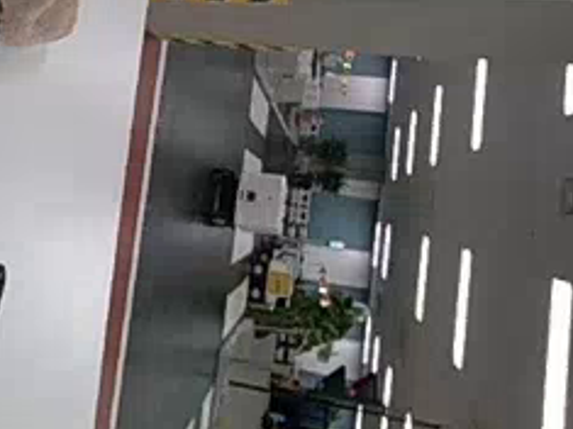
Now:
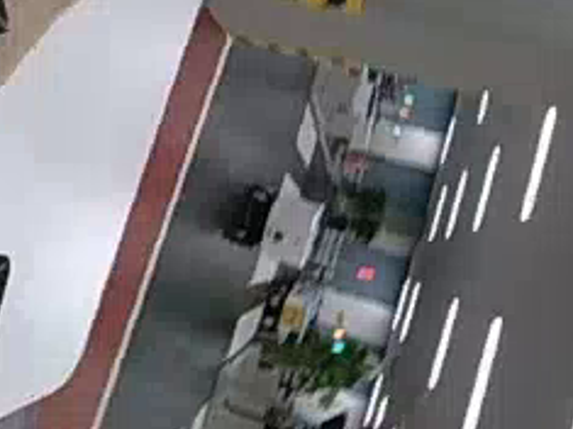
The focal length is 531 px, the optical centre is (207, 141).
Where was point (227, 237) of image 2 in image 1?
[201, 222]
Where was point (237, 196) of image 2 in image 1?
[203, 180]
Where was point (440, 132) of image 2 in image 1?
[384, 77]
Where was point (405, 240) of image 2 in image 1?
[371, 182]
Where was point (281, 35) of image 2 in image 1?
[214, 32]
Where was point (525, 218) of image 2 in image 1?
[476, 149]
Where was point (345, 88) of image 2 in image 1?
[287, 56]
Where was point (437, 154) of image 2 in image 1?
[385, 96]
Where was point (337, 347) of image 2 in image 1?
[324, 301]
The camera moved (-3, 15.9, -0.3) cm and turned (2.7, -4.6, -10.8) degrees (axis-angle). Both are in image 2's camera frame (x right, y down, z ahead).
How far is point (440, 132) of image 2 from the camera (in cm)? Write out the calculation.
In image 1: (384, 77)
Lens distortion: small
Corrected for the turn = (384, 77) rotated by (-2.7, 4.6, 10.8) degrees = (439, 140)
Disparity in y = 140 − 132 = 8 px, too small to triangulate
Estimated depth ≈ 1317.0 cm
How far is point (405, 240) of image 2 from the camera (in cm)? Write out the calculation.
In image 1: (371, 182)
Lens distortion: small
Corrected for the turn = (371, 182) rotated by (-2.7, 4.6, 10.8) degrees = (406, 244)
Disparity in y = 244 − 240 = 4 px, too small to triangulate
Estimated depth ≈ 1358.1 cm
